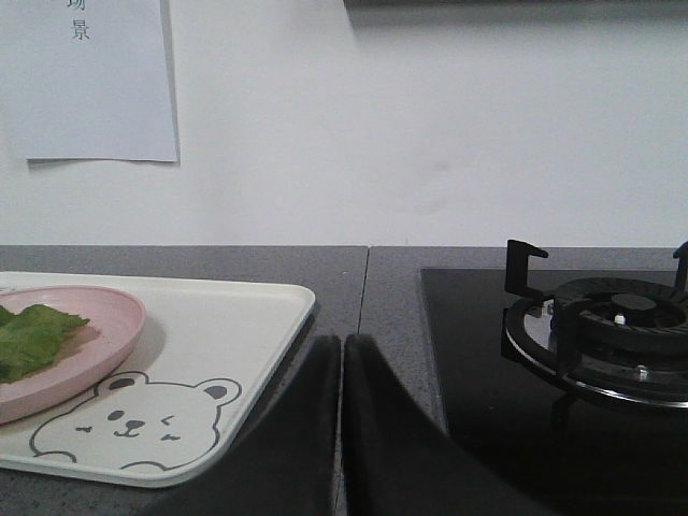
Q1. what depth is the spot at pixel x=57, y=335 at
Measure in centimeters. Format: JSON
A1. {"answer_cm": 40.6}

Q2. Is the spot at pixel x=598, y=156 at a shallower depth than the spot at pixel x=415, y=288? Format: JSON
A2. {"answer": false}

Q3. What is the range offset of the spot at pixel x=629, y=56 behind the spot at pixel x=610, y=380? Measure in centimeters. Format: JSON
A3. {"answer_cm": 27.0}

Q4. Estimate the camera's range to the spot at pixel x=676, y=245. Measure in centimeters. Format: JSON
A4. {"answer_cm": 68.2}

